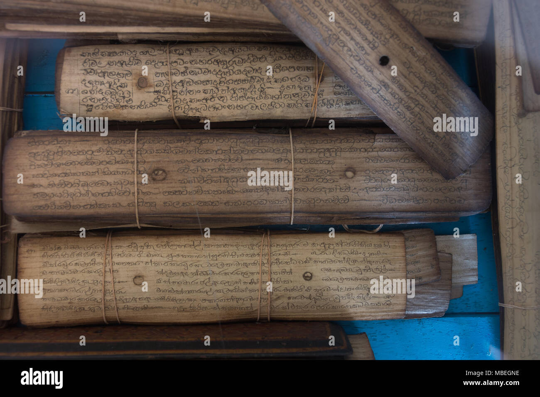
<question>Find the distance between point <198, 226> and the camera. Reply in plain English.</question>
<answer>Point <198, 226> sits about 31.1 centimetres away.</answer>
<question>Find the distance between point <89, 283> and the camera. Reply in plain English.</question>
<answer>Point <89, 283> sits about 29.8 centimetres away.</answer>
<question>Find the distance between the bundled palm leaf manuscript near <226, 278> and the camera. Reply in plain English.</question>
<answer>The bundled palm leaf manuscript near <226, 278> sits about 30.1 centimetres away.</answer>
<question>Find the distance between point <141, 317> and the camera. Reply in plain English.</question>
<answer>Point <141, 317> sits about 30.2 centimetres away.</answer>
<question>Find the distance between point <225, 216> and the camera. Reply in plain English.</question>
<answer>Point <225, 216> sits about 29.7 centimetres away.</answer>
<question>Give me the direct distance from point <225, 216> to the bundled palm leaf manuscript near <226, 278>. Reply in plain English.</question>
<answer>Looks like 3.9 centimetres.</answer>
